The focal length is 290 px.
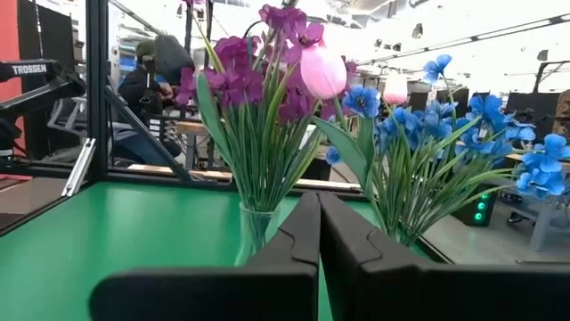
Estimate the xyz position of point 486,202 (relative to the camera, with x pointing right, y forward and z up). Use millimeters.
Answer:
(2119, 2964, -460)

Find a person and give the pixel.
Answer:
(134, 87)

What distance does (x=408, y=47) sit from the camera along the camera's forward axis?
15.583 ft

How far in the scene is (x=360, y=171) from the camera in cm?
26.9

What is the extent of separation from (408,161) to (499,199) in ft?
11.947

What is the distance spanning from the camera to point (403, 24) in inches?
185.98

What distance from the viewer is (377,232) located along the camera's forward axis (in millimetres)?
72

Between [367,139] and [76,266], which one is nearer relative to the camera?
[367,139]

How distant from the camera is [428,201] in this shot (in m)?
0.318

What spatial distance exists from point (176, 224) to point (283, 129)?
0.367m

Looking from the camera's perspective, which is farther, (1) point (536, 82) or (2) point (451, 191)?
(1) point (536, 82)

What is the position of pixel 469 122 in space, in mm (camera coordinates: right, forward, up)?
(205, 313, 39)

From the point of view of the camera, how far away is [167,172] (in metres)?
0.794

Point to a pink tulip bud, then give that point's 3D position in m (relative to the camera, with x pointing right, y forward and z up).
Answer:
(322, 71), at (0.031, 0.223, 0.067)

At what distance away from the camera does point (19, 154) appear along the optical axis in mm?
753

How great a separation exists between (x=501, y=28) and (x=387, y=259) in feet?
16.592

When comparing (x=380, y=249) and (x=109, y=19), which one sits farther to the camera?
(x=109, y=19)

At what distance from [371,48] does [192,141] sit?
4132 millimetres

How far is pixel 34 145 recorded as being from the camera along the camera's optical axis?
295.1 cm
